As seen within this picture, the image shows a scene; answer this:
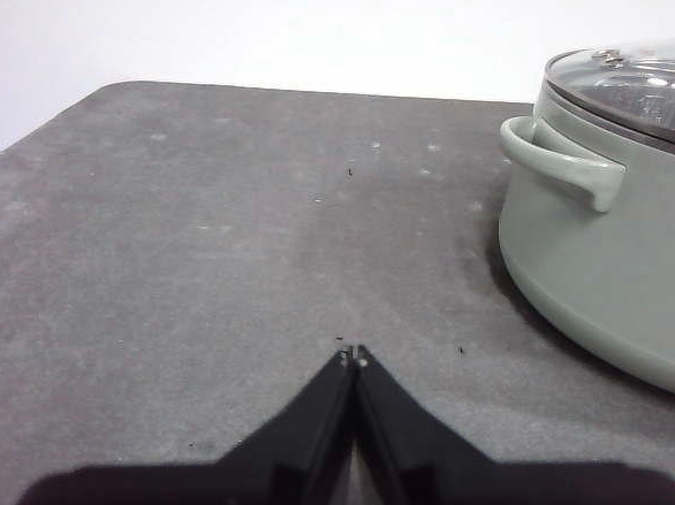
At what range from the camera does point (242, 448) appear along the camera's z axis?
0.276 ft

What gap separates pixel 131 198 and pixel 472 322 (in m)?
0.30

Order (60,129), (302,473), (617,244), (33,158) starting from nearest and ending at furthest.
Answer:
(302,473) → (617,244) → (33,158) → (60,129)

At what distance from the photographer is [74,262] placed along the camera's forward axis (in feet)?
1.18

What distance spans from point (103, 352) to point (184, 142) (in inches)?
12.46

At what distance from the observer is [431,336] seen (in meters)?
0.31

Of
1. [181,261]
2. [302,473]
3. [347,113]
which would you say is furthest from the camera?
[347,113]

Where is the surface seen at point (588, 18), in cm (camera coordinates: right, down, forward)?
(33.5, -31.3, 69.6)

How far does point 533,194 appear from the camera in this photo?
0.29 m

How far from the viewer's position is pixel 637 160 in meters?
0.23

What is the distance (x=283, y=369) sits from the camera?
283 millimetres

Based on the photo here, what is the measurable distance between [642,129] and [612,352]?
115 mm

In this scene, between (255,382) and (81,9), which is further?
(81,9)

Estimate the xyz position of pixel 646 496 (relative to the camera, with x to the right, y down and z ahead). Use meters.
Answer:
(0.031, 0.025, 0.052)

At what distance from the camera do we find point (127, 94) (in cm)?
68.9

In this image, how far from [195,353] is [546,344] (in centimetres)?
20.3

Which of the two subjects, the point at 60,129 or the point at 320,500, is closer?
the point at 320,500

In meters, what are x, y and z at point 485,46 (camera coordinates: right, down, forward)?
(0.204, -0.285, 0.721)

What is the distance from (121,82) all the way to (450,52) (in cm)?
45.9

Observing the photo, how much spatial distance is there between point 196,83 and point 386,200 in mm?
419

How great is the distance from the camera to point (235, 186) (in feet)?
1.54

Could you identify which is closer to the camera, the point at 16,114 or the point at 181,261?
the point at 181,261

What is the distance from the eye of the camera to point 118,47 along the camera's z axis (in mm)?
722
